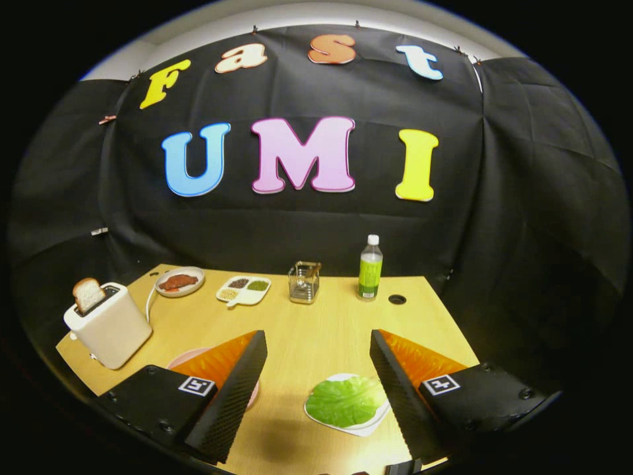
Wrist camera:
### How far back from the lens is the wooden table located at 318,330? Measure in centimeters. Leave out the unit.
47.8

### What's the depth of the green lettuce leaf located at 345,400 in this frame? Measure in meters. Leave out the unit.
0.257

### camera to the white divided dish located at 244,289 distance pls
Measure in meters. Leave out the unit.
0.638

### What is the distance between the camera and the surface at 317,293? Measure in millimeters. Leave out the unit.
630

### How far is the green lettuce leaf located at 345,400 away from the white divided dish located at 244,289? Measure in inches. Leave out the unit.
19.1

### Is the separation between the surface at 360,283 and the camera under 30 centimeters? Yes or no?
no

